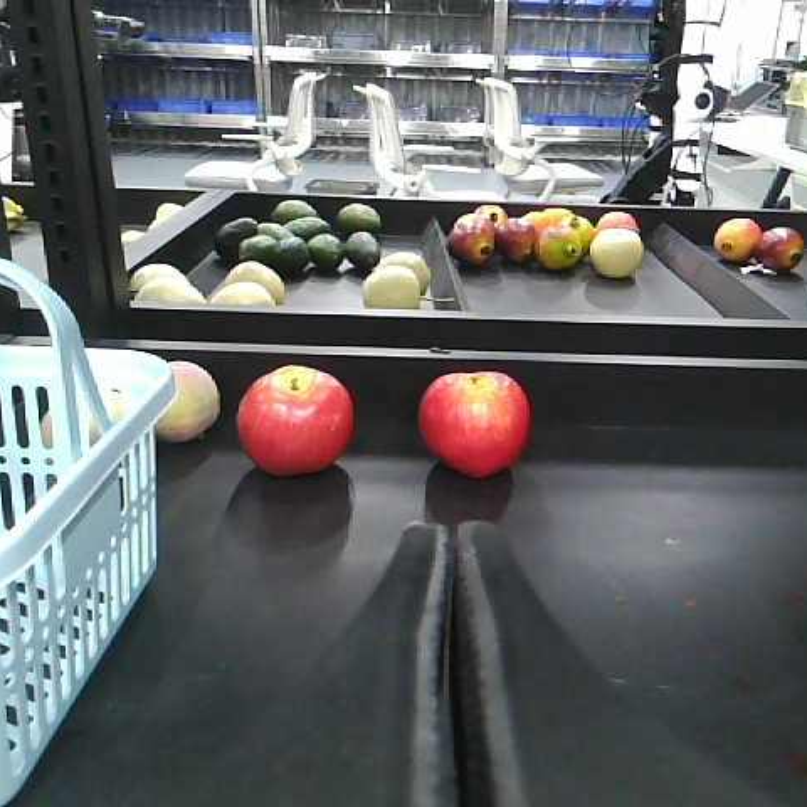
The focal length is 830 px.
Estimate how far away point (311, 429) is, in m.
0.688
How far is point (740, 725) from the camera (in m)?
0.472
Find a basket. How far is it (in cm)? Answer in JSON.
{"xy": [34, 520], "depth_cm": 36.7}
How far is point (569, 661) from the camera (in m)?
0.083
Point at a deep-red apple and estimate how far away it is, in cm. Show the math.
Pixel: (474, 416)
Opposite edges: (419, 424), (528, 424)
Apparent span = 528 - 419 = 109 px
Real span ≈ 9.5 cm
Distance = focal length · real span / apparent span = 830 · 9.5 / 109 = 72.3 cm
